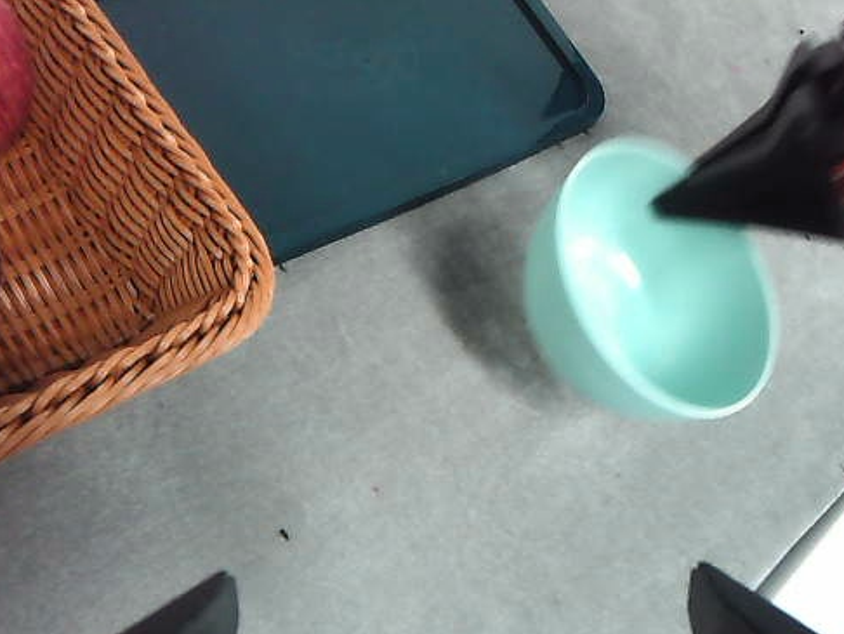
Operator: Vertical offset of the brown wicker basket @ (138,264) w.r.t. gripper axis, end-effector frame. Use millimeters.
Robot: up by 11
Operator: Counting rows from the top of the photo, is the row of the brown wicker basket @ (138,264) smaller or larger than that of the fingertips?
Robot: Smaller
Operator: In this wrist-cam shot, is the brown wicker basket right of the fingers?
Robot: Nope
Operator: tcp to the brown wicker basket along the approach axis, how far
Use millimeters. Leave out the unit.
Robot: 208
